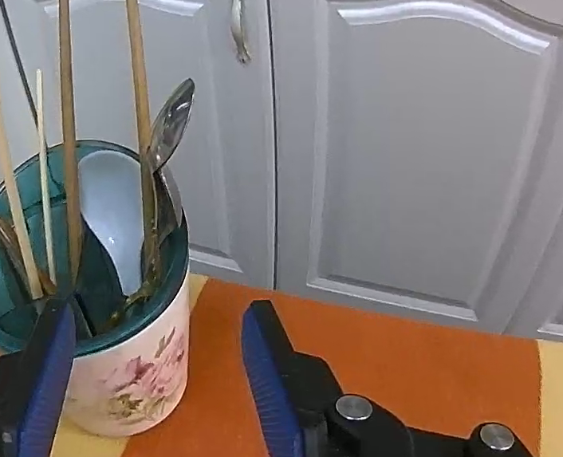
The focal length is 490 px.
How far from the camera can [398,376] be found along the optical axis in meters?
0.316

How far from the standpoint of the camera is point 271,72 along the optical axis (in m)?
0.633

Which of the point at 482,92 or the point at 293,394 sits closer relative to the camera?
the point at 293,394

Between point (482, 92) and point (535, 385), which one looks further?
point (482, 92)

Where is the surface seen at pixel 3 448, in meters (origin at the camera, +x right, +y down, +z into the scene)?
(-0.044, 0.038, 0.067)

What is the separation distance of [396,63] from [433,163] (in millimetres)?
152

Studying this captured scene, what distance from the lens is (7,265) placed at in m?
0.241

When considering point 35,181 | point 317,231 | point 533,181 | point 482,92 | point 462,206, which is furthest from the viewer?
point 317,231

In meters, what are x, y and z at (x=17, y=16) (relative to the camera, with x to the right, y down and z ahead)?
(-0.413, -0.347, 0.658)

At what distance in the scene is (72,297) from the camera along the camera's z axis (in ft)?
0.869

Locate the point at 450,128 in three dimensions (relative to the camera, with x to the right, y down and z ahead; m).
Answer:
(0.228, -0.125, 0.615)

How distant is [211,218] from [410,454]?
79.2cm

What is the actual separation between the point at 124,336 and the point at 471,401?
9.10 inches

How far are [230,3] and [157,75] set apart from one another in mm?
171

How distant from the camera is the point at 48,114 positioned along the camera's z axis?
791mm

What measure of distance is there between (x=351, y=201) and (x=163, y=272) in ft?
1.772

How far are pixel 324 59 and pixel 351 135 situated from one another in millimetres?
114

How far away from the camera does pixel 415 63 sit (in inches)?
22.44

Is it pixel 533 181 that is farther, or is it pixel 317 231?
pixel 317 231

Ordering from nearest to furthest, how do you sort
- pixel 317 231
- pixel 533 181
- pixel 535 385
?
pixel 535 385, pixel 533 181, pixel 317 231

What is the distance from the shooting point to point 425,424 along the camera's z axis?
11.35 inches

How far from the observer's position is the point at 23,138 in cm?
79.0

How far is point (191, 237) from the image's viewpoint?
903 mm
